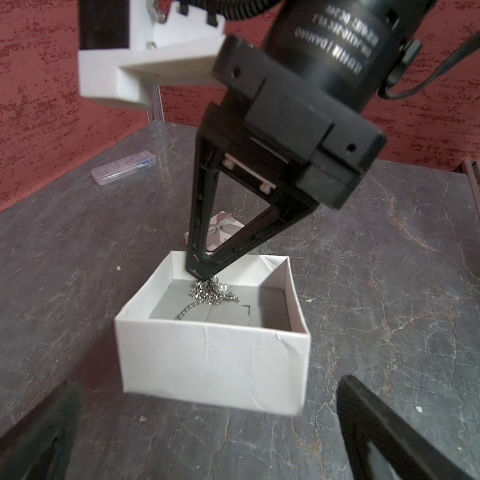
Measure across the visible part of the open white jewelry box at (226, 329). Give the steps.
True size: about 8.0 cm
Edges: (115, 318), (311, 338)
Size in the image = sqrt((311 - 115)^2 + (338 - 318)^2) = 197 px
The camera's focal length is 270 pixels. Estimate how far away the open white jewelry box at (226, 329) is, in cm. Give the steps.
Depth = focal length * true size / size in the image = 270 * 8.0 / 197 = 11.0 cm
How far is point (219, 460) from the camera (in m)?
0.214
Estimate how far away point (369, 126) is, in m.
0.087
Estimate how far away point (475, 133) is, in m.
0.487
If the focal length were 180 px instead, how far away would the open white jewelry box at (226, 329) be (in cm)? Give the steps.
Depth = focal length * true size / size in the image = 180 * 8.0 / 197 = 7.3 cm
